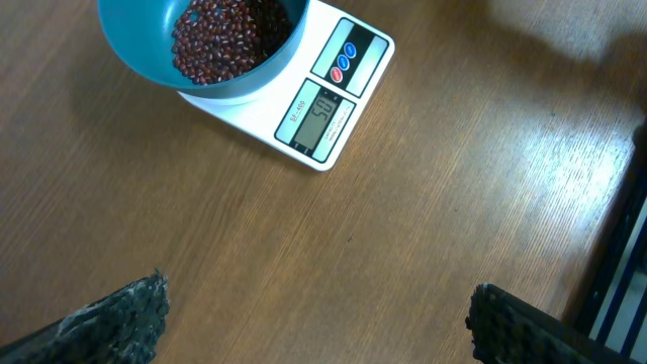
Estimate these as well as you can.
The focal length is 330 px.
1. Test item: indicate whether the blue bowl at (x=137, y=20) is located left or right of the gripper.
Left
2. Need the left-right offset of the scale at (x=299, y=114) wrt the fingertips.
Left by 2.3cm
3. With 60cm more along my pointing direction, would I still be short of the scale? True or false?
False
